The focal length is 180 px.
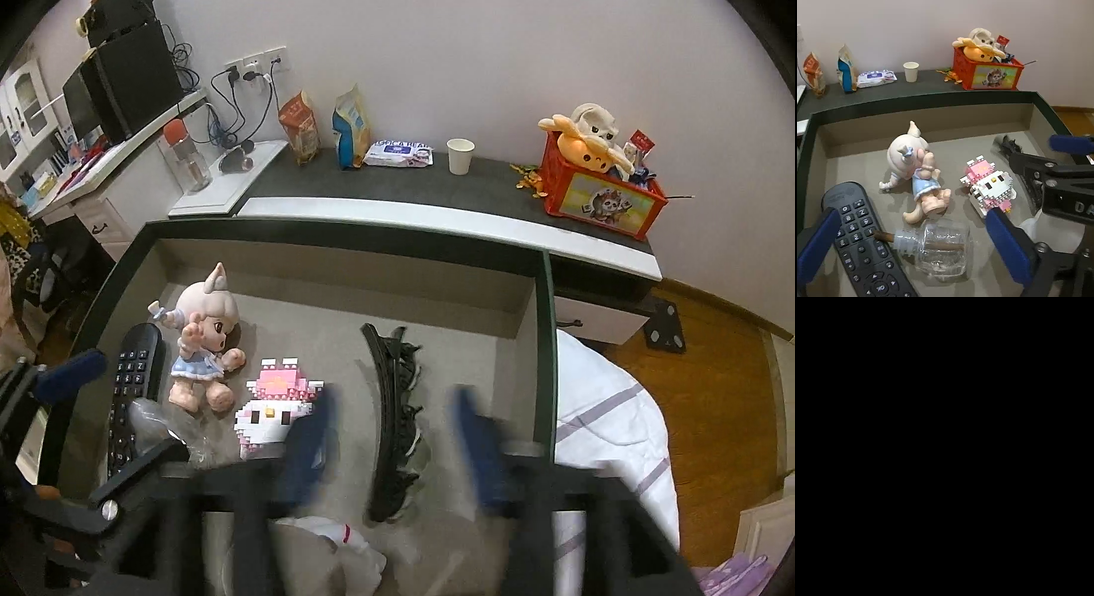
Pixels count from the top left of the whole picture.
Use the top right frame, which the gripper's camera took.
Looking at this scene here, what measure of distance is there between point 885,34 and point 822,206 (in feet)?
2.92

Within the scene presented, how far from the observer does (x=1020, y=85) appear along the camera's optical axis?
1276 millimetres

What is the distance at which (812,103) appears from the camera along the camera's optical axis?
695 millimetres

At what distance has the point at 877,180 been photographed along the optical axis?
173 millimetres

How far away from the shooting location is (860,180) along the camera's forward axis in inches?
6.70

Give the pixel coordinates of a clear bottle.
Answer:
[940, 247]

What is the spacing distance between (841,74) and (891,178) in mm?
758

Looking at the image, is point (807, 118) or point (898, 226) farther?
point (807, 118)

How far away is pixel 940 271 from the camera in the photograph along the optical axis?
4.75 inches

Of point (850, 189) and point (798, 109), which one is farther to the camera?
point (798, 109)

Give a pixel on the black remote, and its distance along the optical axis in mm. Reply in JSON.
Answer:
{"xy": [871, 262], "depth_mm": 112}

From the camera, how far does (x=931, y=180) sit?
147 millimetres

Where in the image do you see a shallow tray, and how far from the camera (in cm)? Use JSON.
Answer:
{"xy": [809, 152], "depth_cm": 13.5}

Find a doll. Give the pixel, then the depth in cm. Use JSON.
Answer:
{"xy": [918, 172], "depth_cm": 14.4}

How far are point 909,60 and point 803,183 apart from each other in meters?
0.94

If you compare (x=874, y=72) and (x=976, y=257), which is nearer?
(x=976, y=257)

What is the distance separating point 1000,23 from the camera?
85.5 centimetres

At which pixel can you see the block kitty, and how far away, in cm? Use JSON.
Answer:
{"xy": [988, 188], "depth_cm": 15.5}

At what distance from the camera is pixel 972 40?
69.9 cm

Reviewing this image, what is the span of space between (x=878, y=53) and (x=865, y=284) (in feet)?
3.17

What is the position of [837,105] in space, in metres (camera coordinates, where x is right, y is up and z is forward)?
(-0.477, 0.205, 0.704)

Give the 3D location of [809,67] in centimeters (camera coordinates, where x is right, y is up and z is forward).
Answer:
(-60.3, 39.0, 61.1)
